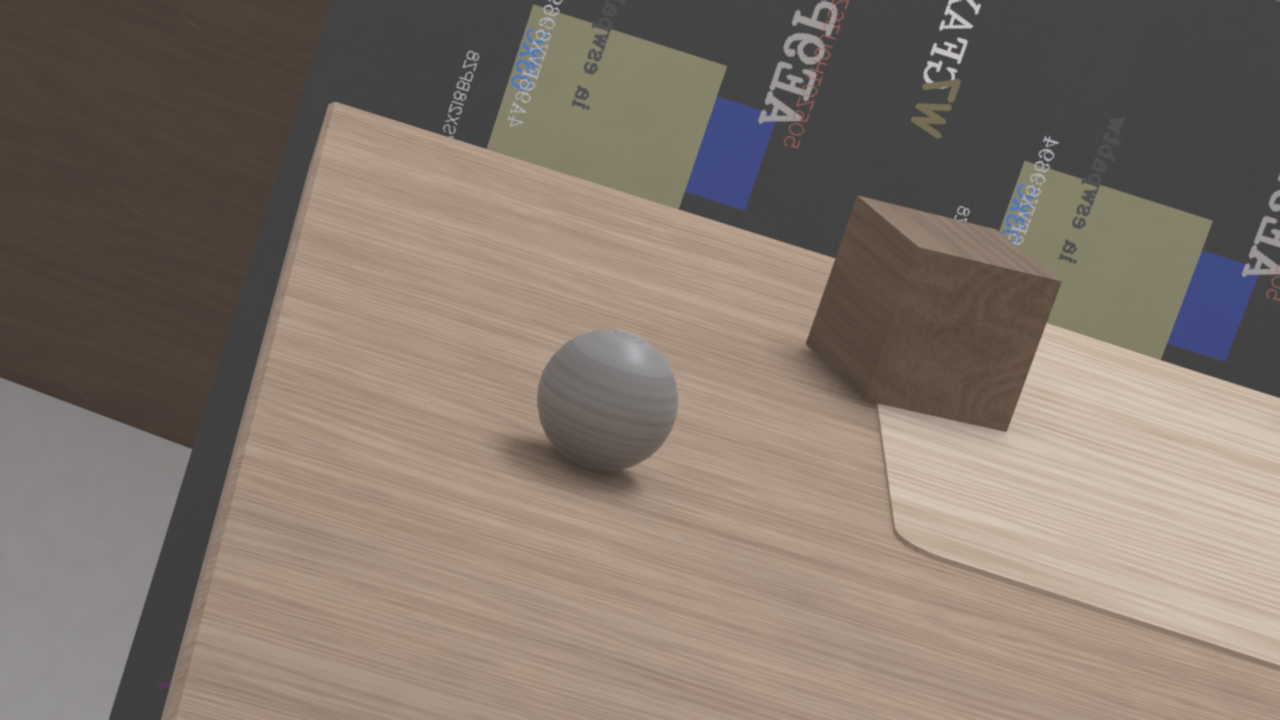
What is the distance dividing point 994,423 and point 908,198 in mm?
553

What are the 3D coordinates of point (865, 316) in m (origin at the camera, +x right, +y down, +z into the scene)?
(0.074, -0.014, 1.256)

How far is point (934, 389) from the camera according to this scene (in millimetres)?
1252

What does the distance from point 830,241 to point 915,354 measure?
1.872ft

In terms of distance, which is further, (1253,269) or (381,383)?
(1253,269)

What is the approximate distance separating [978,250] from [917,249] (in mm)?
33

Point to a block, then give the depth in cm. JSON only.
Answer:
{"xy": [932, 314], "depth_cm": 124.2}

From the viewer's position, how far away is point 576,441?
106.1 centimetres

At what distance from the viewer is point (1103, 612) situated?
110.4 cm

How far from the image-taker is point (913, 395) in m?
1.25

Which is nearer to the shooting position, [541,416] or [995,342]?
[541,416]

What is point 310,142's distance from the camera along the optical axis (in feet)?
5.88

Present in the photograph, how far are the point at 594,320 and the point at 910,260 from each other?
104 millimetres

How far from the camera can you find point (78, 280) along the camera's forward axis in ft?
12.93

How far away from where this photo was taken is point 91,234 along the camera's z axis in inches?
154.62

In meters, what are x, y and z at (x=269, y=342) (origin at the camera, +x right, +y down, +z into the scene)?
(-0.106, -0.005, 1.097)

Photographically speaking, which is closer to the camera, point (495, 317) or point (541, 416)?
point (541, 416)

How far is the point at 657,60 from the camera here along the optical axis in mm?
1787
